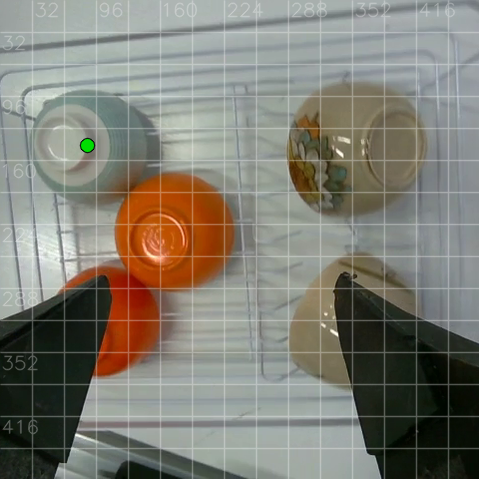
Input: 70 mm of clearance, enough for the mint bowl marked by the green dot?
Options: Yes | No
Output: No
